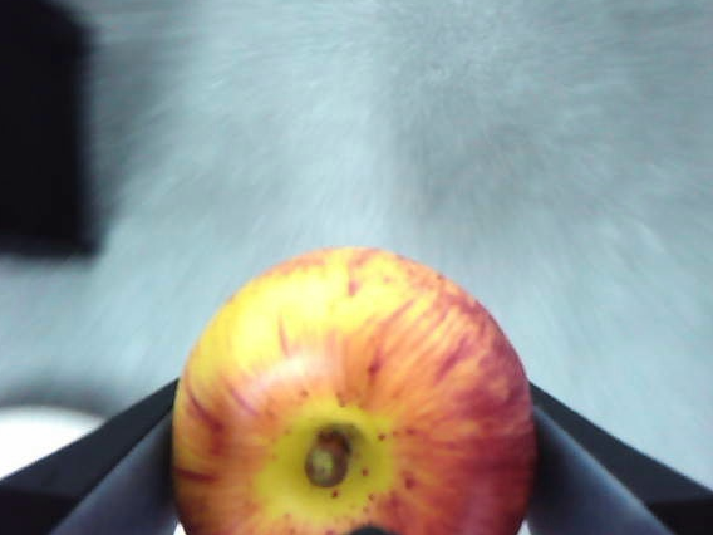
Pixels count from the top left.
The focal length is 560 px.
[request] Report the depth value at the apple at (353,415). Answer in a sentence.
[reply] The apple at (353,415) is at a depth of 8.8 cm.
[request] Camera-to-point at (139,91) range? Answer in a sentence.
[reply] The point at (139,91) lies at roughly 27.8 cm from the camera.
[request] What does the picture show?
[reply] A red and yellow apple is seen close up at the gripper, above a blurry grey surface with a dark object at the upper left and a white one at the lower left.
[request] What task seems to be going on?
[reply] The gripper seems to be picking up or moving an apple.
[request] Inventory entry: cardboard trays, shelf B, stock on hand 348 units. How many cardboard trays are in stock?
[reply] 348 units
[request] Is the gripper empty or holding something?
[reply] It appears to be holding a piece of fruit.
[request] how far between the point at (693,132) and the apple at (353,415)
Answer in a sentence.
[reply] A string stretched from the point at (693,132) to the apple at (353,415) would measure 23.3 cm.
